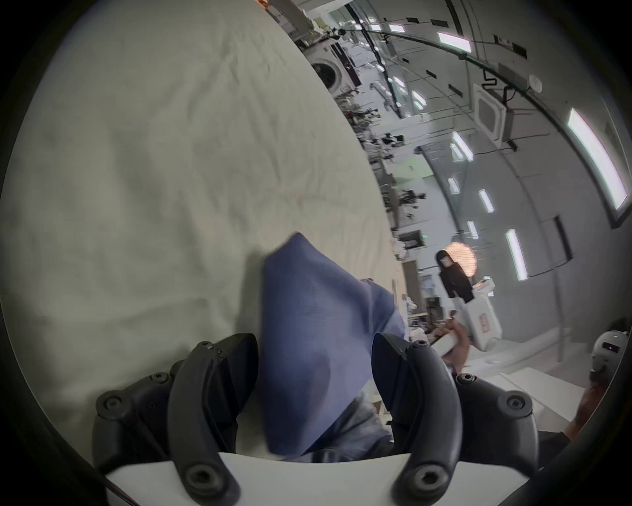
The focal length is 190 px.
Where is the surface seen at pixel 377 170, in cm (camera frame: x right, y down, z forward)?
(210.0, -284.2, 581.8)

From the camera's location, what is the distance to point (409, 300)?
2897 millimetres

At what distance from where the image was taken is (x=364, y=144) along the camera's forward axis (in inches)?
180.69

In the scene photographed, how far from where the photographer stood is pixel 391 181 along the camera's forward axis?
5049 mm

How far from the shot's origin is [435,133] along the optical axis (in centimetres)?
549.0

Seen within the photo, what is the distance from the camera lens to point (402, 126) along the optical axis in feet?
18.48

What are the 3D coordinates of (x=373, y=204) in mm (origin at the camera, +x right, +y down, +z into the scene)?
(239, -205, 739)

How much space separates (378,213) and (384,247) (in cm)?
16.8

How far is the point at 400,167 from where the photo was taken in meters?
5.29

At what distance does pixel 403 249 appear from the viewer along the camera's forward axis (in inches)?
94.77

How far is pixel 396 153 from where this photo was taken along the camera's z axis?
664.0cm

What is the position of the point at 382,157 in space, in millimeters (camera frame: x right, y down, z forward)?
(2047, -2952, 5027)

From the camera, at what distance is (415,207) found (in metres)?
4.42
